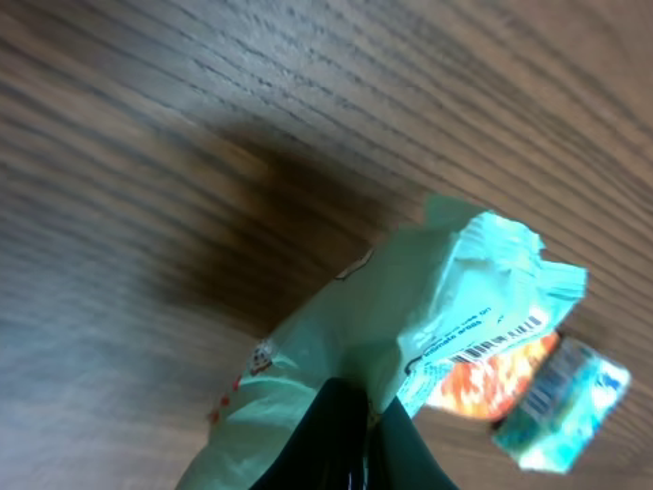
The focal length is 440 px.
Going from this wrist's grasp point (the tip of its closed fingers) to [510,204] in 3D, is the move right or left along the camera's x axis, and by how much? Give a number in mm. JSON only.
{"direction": "right", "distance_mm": 73}

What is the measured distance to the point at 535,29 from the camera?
0.503 ft

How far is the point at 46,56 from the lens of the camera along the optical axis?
0.107 meters

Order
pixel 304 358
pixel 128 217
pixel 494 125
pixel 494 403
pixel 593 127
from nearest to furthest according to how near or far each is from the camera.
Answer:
pixel 304 358
pixel 128 217
pixel 494 125
pixel 593 127
pixel 494 403

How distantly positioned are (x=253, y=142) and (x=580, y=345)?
0.205 meters

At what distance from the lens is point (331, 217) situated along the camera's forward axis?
0.154m

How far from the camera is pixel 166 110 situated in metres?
0.121

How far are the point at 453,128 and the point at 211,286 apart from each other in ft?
0.331

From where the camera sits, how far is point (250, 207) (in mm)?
141

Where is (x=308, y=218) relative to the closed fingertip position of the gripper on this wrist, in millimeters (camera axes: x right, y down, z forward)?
(-12, -43, 55)

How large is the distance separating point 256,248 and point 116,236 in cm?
4.1

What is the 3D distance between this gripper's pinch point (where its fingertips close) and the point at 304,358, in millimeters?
14

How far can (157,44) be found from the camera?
114mm

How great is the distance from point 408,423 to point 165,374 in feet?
0.354

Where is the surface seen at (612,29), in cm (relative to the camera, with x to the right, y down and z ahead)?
(11.4, -8.6, 16.7)

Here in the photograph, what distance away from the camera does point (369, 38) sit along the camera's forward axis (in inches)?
5.24

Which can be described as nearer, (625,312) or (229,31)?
(229,31)

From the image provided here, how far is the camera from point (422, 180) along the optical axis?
162 mm

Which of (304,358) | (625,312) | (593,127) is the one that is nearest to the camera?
(304,358)

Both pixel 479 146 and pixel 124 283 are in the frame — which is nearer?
pixel 124 283

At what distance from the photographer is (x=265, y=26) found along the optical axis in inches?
4.78

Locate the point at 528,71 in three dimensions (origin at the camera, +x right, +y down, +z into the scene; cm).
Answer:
(7.5, -6.5, 16.0)

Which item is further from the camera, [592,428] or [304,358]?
[592,428]

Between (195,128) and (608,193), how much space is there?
0.630ft

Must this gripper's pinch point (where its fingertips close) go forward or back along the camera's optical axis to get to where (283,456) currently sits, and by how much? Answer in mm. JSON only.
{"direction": "back", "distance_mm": 32}

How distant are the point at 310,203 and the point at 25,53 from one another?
3.25 inches

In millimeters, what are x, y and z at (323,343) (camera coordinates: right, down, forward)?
(-1, 21, 96)
